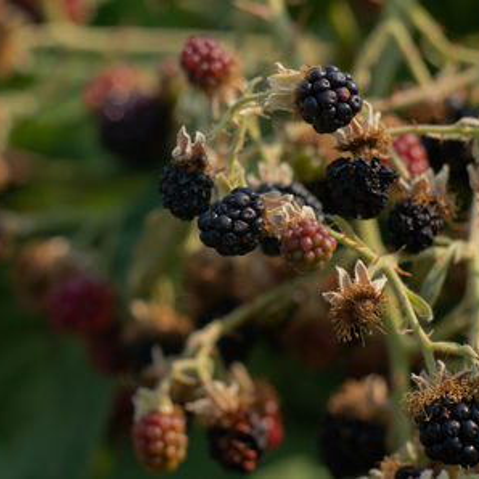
distance camera the thorny stem at <478, 277>
Measure in centimeters.
Answer:
31.9 cm
From the camera's viewpoint, is the surface at <460, 148> closer in than the ripe black blackberry at <455, 431>? (Y/N)
Answer:
N
The dried flower head at <356, 304> is how far from the camera in centimeters?
Answer:
28.2 cm
What's the z-distance of the brown dried calyx at <442, 389> from the camera in centimeters?
Answer:
28.1 cm
What's the depth to the surface at <336, 89> in centimeters?
Answer:
28.7 cm
